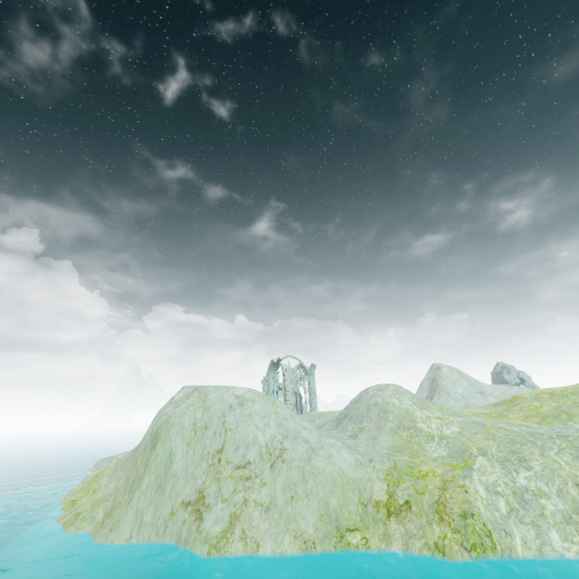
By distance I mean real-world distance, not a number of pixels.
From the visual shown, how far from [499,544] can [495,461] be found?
436 centimetres

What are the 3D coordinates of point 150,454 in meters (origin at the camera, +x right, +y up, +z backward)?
(-9.42, -11.20, -19.64)

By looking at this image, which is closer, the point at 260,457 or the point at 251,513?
the point at 251,513

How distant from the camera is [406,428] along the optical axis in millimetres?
20969

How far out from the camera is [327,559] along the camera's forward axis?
13570 mm

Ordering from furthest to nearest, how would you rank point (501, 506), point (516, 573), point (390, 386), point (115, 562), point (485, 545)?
point (390, 386) → point (115, 562) → point (501, 506) → point (485, 545) → point (516, 573)

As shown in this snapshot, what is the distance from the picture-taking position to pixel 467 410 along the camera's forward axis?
97.2ft

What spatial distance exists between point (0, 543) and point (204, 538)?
22694mm

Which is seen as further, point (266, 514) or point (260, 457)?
point (260, 457)

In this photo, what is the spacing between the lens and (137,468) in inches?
784

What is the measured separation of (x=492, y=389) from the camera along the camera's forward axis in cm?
6172

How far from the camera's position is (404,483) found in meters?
16.1

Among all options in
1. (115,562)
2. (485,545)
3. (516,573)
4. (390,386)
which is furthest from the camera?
(390,386)

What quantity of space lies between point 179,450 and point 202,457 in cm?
159

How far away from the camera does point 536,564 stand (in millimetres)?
12117

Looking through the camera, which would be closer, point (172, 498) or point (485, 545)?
point (485, 545)

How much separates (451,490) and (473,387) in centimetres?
5567

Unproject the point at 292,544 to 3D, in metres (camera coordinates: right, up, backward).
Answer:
(0.16, -12.55, -14.27)

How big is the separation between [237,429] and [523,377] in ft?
229

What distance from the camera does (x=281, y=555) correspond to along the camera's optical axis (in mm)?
13844

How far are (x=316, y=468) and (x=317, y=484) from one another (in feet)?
2.92

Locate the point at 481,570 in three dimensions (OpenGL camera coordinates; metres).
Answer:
(8.06, -11.78, -12.14)

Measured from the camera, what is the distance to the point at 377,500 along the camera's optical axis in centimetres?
1566
